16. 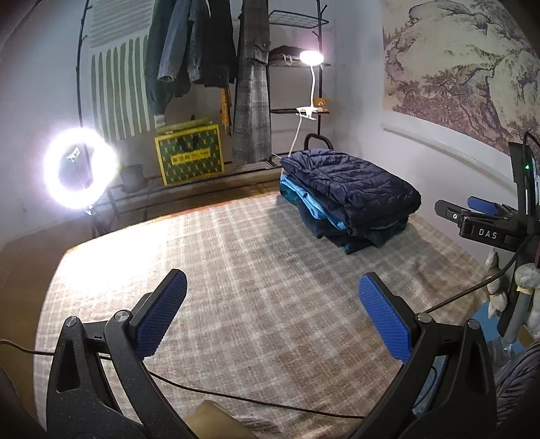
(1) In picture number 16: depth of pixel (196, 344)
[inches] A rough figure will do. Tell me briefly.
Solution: The depth is 11 inches.
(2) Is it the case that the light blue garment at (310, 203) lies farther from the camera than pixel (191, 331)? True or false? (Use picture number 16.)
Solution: True
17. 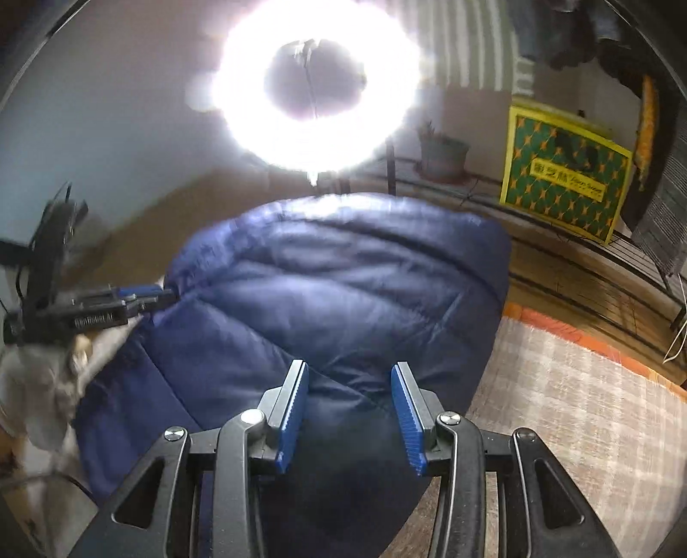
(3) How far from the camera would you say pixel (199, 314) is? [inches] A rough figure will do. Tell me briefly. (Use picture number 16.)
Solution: Its depth is about 13 inches.
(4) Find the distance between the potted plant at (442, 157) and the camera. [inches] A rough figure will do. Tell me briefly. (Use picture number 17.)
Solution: Depth: 25 inches.
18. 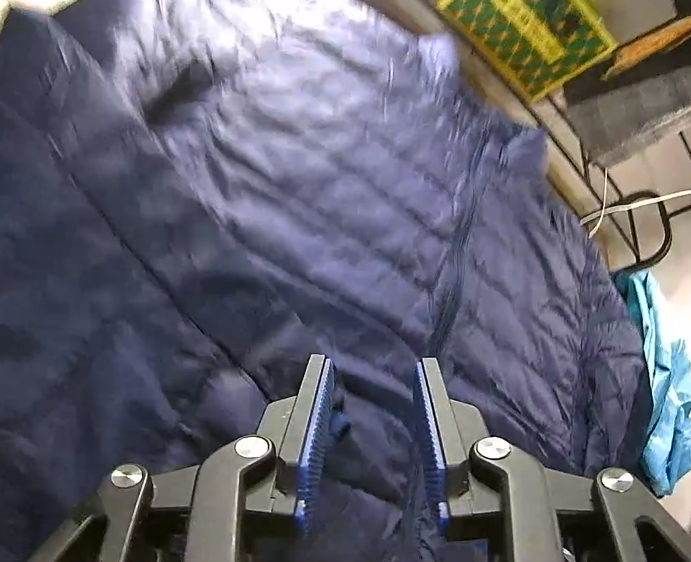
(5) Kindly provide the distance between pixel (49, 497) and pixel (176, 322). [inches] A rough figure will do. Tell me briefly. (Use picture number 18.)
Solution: It comes to 4 inches.
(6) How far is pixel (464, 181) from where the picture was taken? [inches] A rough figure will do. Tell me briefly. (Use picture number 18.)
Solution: The camera is 15 inches from pixel (464, 181).
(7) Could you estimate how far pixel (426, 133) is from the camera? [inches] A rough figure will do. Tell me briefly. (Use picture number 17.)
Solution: Looks like 26 inches.
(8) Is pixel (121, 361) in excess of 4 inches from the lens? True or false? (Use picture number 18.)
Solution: True
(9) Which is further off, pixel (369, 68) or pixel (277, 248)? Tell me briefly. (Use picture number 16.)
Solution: Pixel (369, 68) is more distant.
